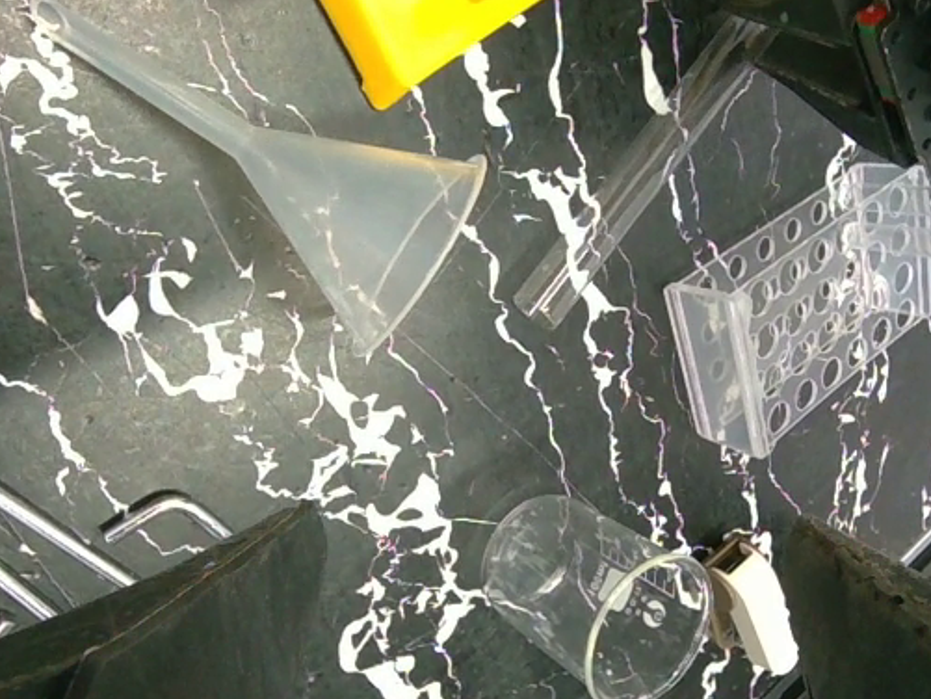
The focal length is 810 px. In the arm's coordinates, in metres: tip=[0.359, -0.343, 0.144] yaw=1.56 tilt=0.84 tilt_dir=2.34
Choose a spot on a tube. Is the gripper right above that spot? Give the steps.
Tube: pixel (632, 179)
Going straight down, the gripper lands at: (295, 382)
Gap right in the picture ≈ 0.132 m
Gap up in the picture ≈ 0.056 m
Picture right, in the arm's axes = (cos(yaw), sin(yaw)) = (cos(1.56), sin(1.56)) = (0.011, 1.000)
Picture up, in the arm's axes = (-sin(yaw), cos(yaw)) = (-1.000, 0.011)
Move = gap right * picture right + gap up * picture up = 0.132 * (0.011, 1.000) + 0.056 * (-1.000, 0.011) = (-0.055, 0.133) m
Target = tip + move = (0.359, -0.343) + (-0.055, 0.133) = (0.304, -0.210) m
Length of the move = sqrt((-0.055)^2 + 0.133^2) = 0.144 m
Lined up (within 0.02 m)? 0.144 >= 0.02, so no
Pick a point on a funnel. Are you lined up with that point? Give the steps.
Funnel: pixel (361, 207)
Going straight down, the gripper lands at: (295, 382)
Gap right in the picture ≈ 0.021 m
Gap up in the picture ≈ 0.050 m
Picture right, in the arm's axes = (cos(yaw), sin(yaw)) = (cos(1.56), sin(1.56)) = (0.011, 1.000)
Picture up, in the arm's axes = (-sin(yaw), cos(yaw)) = (-1.000, 0.011)
Move = gap right * picture right + gap up * picture up = 0.021 * (0.011, 1.000) + 0.050 * (-1.000, 0.011) = (-0.050, 0.022) m
Target = tip + move = (0.359, -0.343) + (-0.050, 0.022) = (0.309, -0.321) m
Length of the move = sqrt((-0.050)^2 + 0.022^2) = 0.055 m
Lined up (within 0.02 m)? 0.055 >= 0.02, so no
